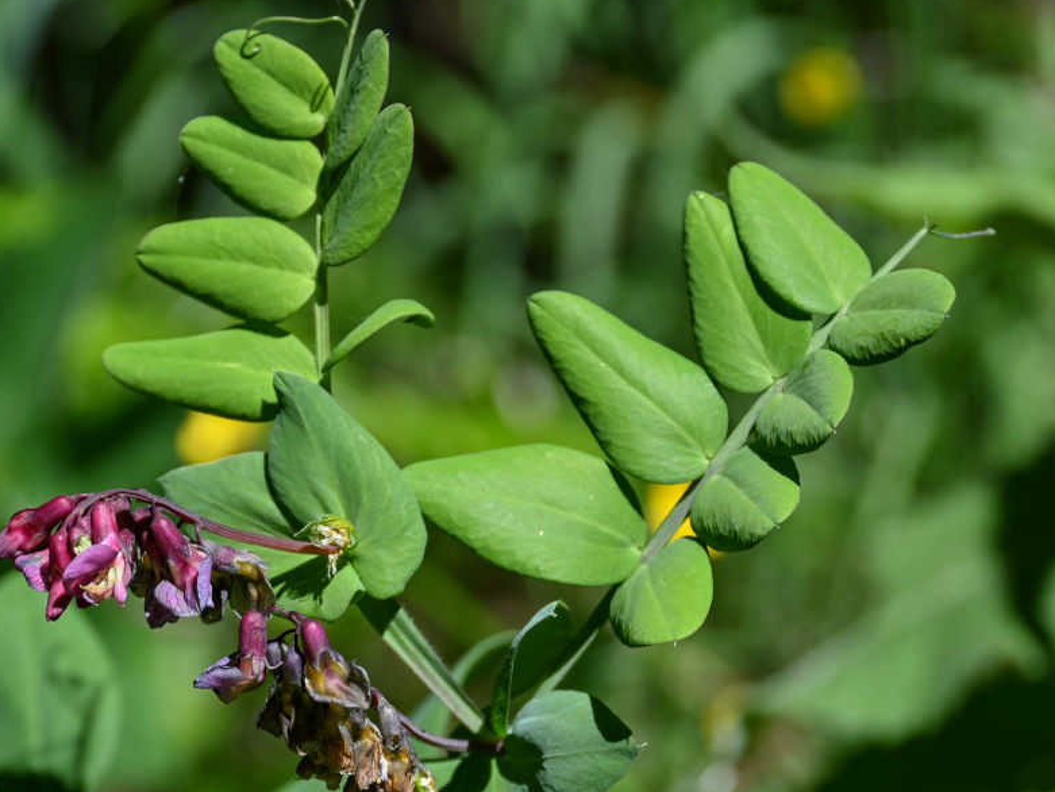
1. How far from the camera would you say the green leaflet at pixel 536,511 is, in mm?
It's 238 mm away.
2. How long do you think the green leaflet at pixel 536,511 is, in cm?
Roughly 3.0 cm.
